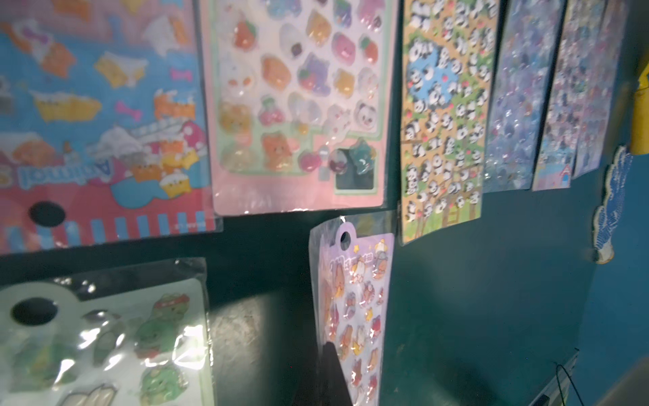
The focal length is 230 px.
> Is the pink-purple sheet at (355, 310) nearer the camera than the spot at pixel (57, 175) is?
No
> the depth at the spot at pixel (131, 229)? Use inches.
Approx. 3.2 in
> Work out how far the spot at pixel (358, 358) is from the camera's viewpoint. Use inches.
Approx. 6.0 in
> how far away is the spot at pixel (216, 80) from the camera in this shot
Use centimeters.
Approx. 8.5 cm
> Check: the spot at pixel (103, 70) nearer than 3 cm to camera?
No
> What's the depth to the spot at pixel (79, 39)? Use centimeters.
Approx. 6.7 cm
